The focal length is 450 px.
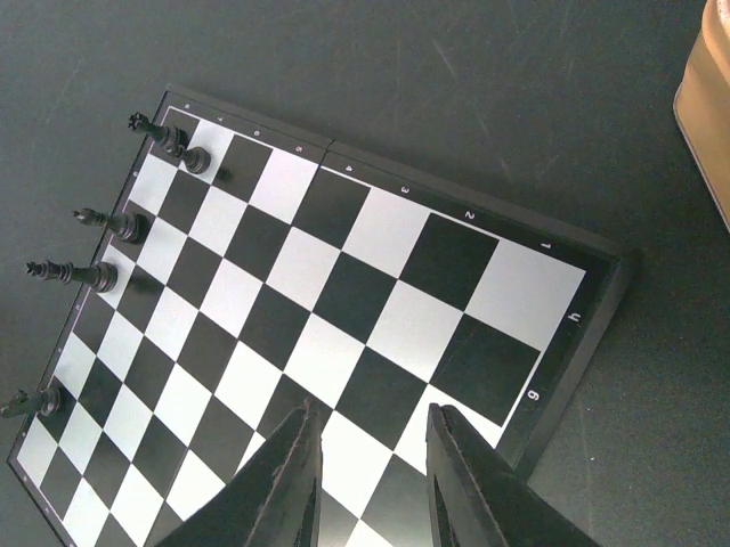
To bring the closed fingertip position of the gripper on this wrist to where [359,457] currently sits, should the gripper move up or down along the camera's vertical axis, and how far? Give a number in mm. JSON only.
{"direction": "down", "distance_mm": 42}

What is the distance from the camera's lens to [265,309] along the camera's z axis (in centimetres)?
21.8

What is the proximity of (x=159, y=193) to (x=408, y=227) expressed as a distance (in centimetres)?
16.4

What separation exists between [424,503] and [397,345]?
0.199ft

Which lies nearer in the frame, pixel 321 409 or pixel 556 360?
pixel 556 360

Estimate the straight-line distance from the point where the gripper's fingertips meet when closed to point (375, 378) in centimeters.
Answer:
9.1

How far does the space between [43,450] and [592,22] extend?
0.384 m

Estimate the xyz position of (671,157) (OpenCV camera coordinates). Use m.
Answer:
(0.116, -0.044, 0.164)

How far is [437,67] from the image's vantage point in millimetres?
213

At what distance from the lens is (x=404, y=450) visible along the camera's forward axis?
0.176 meters

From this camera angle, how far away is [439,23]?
217mm

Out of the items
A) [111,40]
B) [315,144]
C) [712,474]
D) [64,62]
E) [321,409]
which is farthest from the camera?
[64,62]

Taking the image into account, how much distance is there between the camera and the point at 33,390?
32.2 centimetres

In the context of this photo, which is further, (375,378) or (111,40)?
(111,40)

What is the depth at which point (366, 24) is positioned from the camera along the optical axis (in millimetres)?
236

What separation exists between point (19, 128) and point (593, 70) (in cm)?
45.4

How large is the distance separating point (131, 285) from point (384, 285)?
166 mm

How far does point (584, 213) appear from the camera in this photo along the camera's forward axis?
0.572ft

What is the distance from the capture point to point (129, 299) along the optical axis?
26.5cm

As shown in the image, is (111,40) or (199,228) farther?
(111,40)

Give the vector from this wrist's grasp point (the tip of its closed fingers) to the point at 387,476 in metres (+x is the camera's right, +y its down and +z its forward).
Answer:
(0.008, 0.048, 0.082)

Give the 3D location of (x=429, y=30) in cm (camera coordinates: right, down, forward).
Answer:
(3.4, -12.1, 21.8)

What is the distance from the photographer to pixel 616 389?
0.161 m

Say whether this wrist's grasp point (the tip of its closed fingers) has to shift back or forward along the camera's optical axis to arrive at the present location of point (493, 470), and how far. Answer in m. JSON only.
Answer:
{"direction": "back", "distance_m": 0.032}

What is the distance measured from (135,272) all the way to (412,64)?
0.196 m

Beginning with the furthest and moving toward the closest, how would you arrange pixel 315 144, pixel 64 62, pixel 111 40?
1. pixel 64 62
2. pixel 111 40
3. pixel 315 144

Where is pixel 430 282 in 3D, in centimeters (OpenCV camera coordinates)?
(2.9, 0.3, 18.2)
